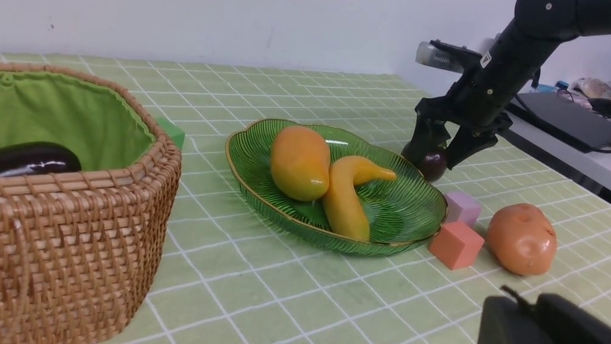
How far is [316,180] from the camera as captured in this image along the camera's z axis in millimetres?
517

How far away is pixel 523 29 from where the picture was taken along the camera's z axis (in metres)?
0.535

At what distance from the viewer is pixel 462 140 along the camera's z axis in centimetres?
62.8

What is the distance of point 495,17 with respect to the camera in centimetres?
121.2

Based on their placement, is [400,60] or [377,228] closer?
[377,228]

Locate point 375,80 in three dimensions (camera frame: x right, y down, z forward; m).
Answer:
(0.142, -0.184, 1.099)

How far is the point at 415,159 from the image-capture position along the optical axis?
63.9 cm

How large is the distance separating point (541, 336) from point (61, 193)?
248 mm

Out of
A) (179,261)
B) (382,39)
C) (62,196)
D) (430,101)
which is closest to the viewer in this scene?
(62,196)

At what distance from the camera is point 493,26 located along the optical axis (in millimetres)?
1233

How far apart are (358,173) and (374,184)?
50 millimetres

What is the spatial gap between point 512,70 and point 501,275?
8.31 inches

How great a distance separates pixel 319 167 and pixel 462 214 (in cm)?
16.8

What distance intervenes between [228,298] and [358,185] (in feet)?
0.709

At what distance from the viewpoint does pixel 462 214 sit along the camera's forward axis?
574 mm

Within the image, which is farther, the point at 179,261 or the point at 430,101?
the point at 430,101

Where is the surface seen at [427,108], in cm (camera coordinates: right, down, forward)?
(13.8, -7.2, 61.4)

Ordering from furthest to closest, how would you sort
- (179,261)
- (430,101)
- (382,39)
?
(382,39)
(430,101)
(179,261)

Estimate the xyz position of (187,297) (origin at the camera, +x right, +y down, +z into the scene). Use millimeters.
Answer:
(-89, 96, 410)

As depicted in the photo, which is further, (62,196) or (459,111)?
(459,111)

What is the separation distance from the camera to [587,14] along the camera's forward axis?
492mm

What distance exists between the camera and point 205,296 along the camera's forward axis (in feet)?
1.371

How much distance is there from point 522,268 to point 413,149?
0.181m
